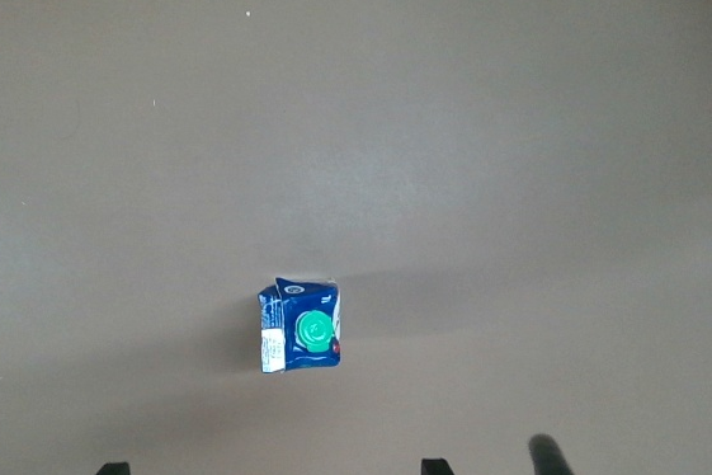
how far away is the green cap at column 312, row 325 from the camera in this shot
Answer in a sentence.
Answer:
The camera's distance to the green cap at column 312, row 325 comes out to 0.423 meters.
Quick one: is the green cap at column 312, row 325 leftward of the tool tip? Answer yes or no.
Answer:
no
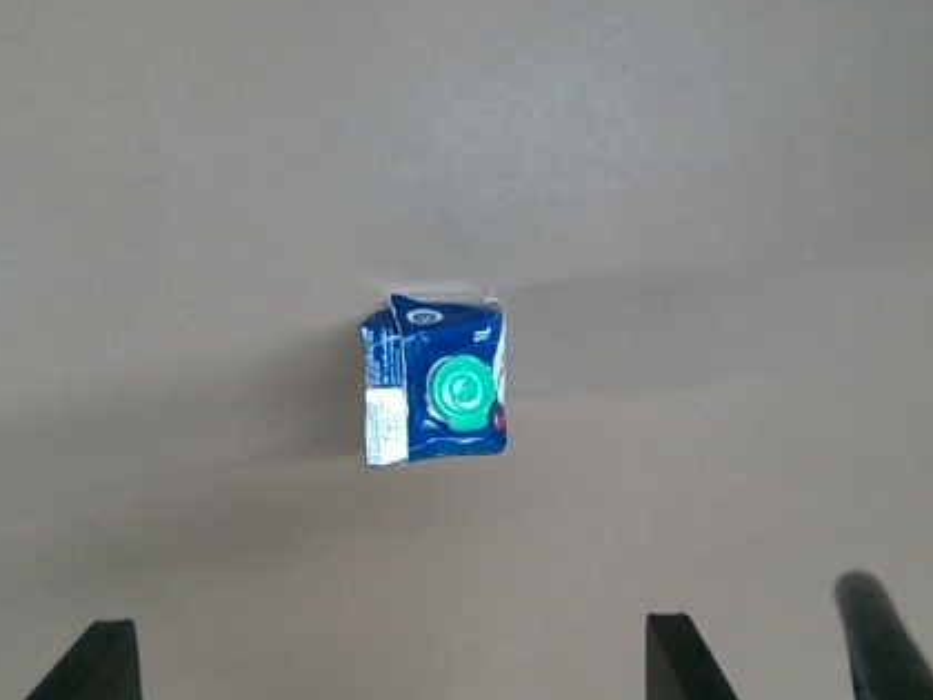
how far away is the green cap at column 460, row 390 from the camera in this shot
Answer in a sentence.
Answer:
The camera's distance to the green cap at column 460, row 390 comes out to 0.411 meters.
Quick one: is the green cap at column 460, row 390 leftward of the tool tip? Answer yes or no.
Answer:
no
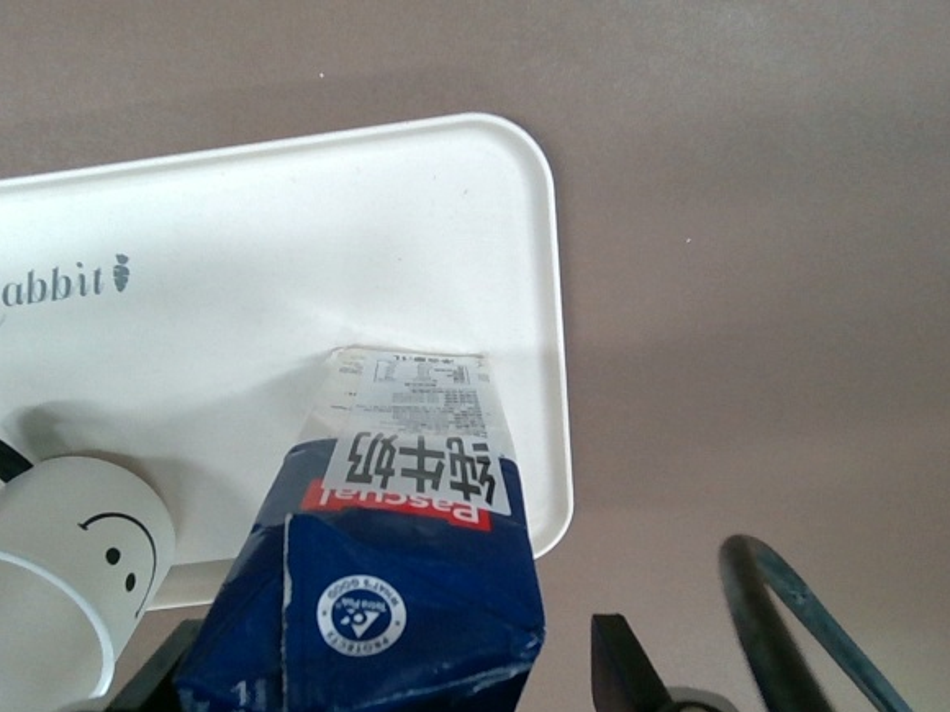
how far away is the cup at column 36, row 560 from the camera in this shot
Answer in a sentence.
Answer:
The camera's distance to the cup at column 36, row 560 comes out to 0.237 meters.
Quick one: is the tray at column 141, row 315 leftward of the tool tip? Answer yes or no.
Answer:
yes
